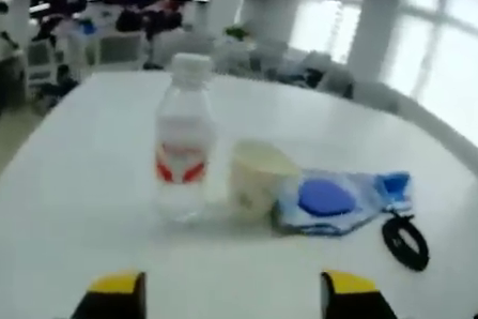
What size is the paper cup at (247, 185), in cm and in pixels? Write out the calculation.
Physical size: about 8.5 cm
Opposite edges: (231, 206), (276, 148)
Size in the image = sqrt((276 - 231)^2 + (206 - 148)^2) = 73 px
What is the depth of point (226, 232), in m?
0.256
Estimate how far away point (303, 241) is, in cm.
26.6
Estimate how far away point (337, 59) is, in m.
2.798
